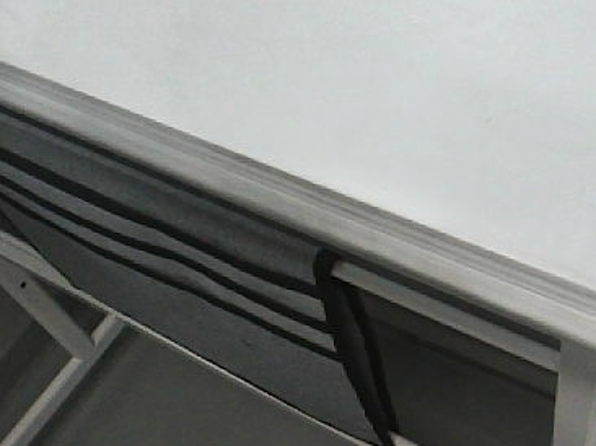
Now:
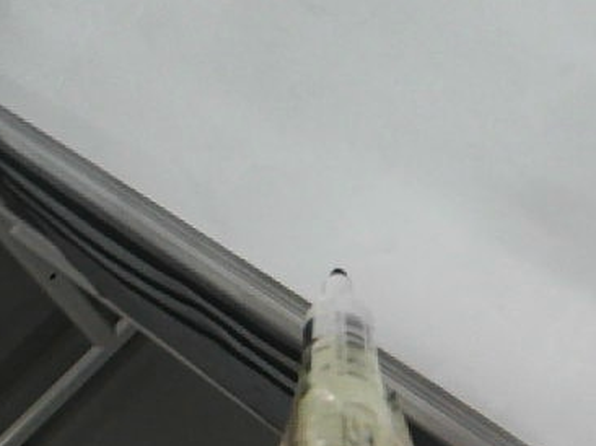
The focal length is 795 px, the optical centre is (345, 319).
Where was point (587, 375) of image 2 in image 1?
[584, 165]
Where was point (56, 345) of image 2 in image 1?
[34, 363]
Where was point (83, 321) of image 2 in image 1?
[59, 330]
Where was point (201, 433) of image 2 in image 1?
[192, 433]
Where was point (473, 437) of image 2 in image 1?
[474, 269]
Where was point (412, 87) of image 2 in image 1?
out of view
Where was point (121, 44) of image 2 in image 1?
out of view
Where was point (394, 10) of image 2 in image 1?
out of view
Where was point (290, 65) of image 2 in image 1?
out of view
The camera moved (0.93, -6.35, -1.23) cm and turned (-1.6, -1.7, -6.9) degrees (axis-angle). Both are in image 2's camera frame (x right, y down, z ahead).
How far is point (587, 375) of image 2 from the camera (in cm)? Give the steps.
In image 1: (584, 165)
Lens distortion: small
Corrected for the turn = (584, 165) rotated by (1.6, 1.7, 6.9) degrees = (630, 172)
Shift in y = 172 - 375 = -203 px
Pixels from centre = 172 - 319 = -147 px
Depth = (focal length * move down - pixels from centre * move ahead) / shift = (795 * (-6.35) - (-147) * (-1.23)) / (-203) = (-5048.25 - 180.81) / (-203) = -5229.06 / (-203) = 25.8 cm
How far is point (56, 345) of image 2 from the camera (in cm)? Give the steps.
In image 1: (34, 363)
Lens distortion: small
Corrected for the turn = (34, 363) rotated by (1.6, 1.7, 6.9) degrees = (59, 305)
Shift in y = 305 - 345 = -40 px
Pixels from centre = 305 - 319 = -14 px
Depth = (focal length * move down - pixels from centre * move ahead) / shift = (795 * (-6.35) - (-14) * (-1.23)) / (-40) = (-5048.25 - 17.22) / (-40) = -5065.47 / (-40) = 126.6 cm
